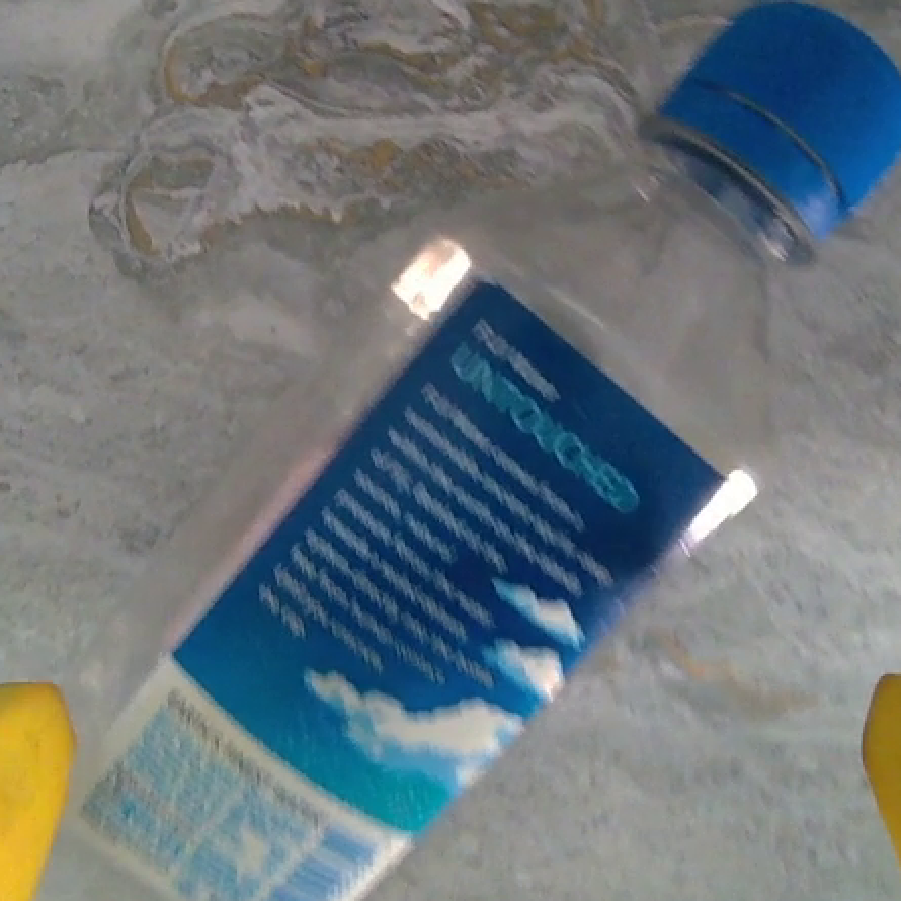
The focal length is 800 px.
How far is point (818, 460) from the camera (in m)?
0.147
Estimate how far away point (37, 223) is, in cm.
14.4
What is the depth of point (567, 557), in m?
0.093
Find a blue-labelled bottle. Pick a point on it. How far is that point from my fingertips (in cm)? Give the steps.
Where the fingertips would meet: pixel (462, 725), depth ~ 9.3 cm
Blue-labelled bottle: pixel (533, 420), depth ~ 9.0 cm
Forward = object depth - fingertip depth = 9.0 - 9.3 = -0.3 cm
Right of the fingertips ~ 0.8 cm
Down from the fingertips ~ -3.6 cm
Distance = sqrt(forward**2 + right**2 + down**2) = sqrt((-0.3)**2 + 0.8**2 + (-3.6)**2) = 3.7 cm
